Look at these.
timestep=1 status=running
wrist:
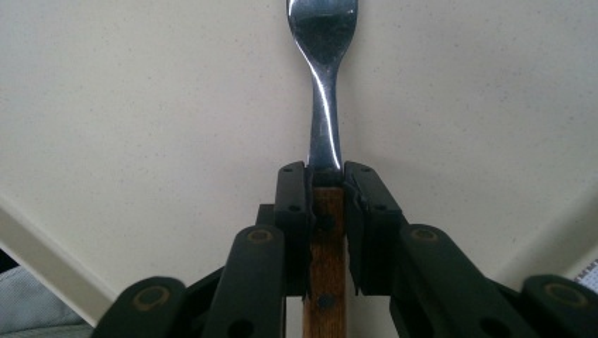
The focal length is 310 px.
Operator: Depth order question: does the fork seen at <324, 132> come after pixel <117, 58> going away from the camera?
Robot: no
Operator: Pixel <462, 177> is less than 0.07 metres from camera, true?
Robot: no
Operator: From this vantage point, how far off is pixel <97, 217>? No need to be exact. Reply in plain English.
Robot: Its depth is about 0.15 metres.
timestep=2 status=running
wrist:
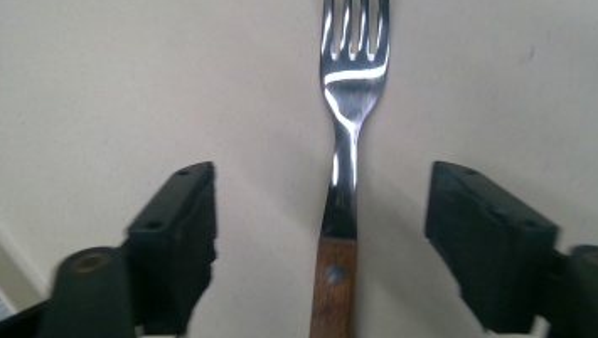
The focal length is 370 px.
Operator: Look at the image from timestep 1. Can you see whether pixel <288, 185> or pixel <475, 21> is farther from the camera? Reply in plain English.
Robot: It's pixel <475, 21>.
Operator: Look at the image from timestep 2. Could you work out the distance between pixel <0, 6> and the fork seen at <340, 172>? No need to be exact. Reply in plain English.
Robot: That's roughly 0.19 metres.
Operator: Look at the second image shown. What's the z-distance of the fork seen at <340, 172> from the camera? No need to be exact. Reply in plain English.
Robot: 0.14 metres, roughly.
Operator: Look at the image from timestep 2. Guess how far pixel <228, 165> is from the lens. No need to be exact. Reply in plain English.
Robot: Close to 0.15 metres.
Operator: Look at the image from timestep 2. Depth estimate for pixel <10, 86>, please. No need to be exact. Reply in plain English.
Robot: Around 0.18 metres.
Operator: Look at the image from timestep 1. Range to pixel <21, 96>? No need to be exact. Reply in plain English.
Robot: About 0.15 metres from the camera.
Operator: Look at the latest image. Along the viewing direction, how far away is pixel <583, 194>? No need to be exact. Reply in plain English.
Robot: The depth is 0.12 metres.
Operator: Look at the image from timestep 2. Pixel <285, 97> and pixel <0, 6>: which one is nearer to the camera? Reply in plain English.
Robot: Looks like pixel <285, 97>.
